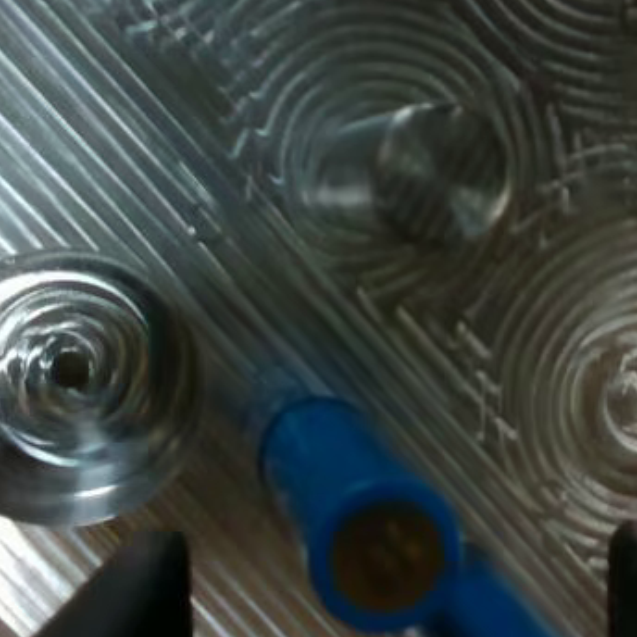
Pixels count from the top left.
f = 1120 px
Find the depth of the blue cylinder at (382, 537). In millimetres, please. Number only.
139
How wide is the blue cylinder at (382, 537) where the fingers would close on it in millimetres? Number only.
16
